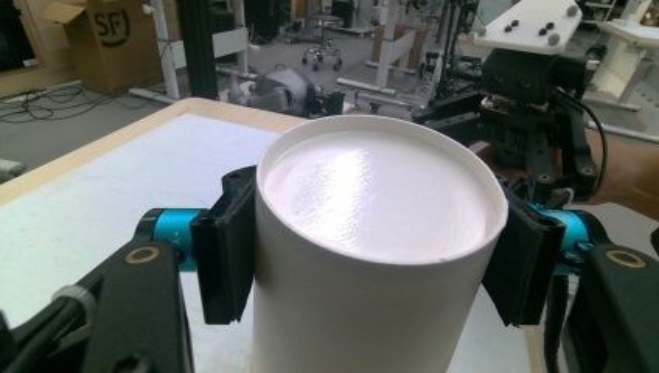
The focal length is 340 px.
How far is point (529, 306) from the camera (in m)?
0.079
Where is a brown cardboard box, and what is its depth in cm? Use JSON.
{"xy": [108, 27], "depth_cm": 207.5}
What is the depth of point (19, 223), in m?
0.324
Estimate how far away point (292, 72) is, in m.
2.025
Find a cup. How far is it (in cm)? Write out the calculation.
Pixel: (383, 205)
Edges: (258, 242), (491, 249)
Span in the image = √((491 - 258)² + (249 - 242)²) = 233 px
Physical span ≈ 5.1 cm
Depth = focal length × physical span / span in the image = 340 × 5.1 / 233 = 7.4 cm
